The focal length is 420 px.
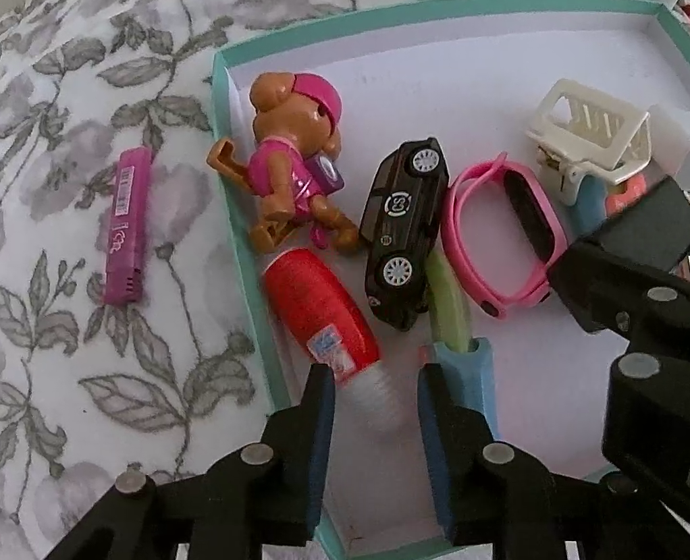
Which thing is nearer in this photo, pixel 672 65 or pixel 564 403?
pixel 564 403

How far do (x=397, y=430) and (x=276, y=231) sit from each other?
9.2cm

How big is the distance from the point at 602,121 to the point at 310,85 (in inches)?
4.90

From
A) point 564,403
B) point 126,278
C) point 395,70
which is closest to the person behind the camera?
point 564,403

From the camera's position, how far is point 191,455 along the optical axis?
6.43 inches

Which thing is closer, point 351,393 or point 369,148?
point 351,393

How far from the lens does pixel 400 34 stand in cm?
19.1

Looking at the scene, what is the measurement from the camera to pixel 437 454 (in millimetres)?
84

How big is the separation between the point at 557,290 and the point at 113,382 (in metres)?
0.194

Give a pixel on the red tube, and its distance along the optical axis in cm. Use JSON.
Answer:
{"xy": [321, 319], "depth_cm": 15.0}

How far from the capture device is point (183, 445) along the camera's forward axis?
0.165 metres

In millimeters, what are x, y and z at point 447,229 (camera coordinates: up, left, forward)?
(19, -38, 152)

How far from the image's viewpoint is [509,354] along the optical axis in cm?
16.0

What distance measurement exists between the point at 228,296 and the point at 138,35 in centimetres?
20.2

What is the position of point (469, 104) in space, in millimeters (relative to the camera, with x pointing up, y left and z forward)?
(89, -62, 189)

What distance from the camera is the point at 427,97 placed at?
0.628 feet

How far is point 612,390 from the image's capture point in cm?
5.4

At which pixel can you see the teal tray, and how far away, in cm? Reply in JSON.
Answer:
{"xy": [428, 6], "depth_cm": 17.6}

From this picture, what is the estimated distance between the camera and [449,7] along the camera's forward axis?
17.9cm
